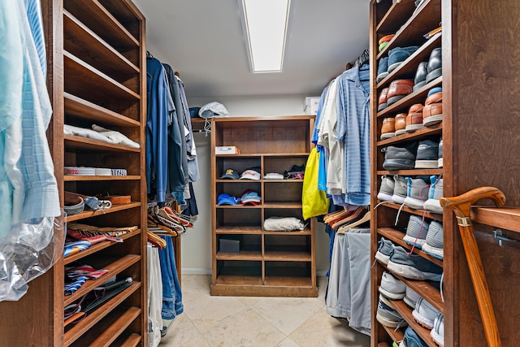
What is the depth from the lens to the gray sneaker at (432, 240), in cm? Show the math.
Opposite edges: (433, 220), (433, 257)
Actual size across the view ≈ 13.3 cm
Apparent size = 257 - 220 = 37 px
Focal length ≈ 230 px
Distance from the camera = focal length * actual size / apparent size = 230 * 13.3 / 37 = 82.7 cm
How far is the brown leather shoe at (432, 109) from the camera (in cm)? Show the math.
Opposite edges: (432, 93), (432, 125)
Actual size across the view ≈ 11.5 cm
Apparent size = 125 - 93 = 32 px
Distance from the camera = focal length * actual size / apparent size = 230 * 11.5 / 32 = 82.7 cm
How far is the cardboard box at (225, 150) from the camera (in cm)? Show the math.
Opposite edges: (214, 150), (239, 150)
Actual size across the view ≈ 25.2 cm
Apparent size = 239 - 214 = 25 px
Distance from the camera = focal length * actual size / apparent size = 230 * 25.2 / 25 = 231.8 cm
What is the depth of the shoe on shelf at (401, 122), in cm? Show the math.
Opposite edges: (400, 113), (400, 134)
Actual size across the view ≈ 9.8 cm
Apparent size = 134 - 113 = 21 px
Distance from the camera = focal length * actual size / apparent size = 230 * 9.8 / 21 = 107.3 cm
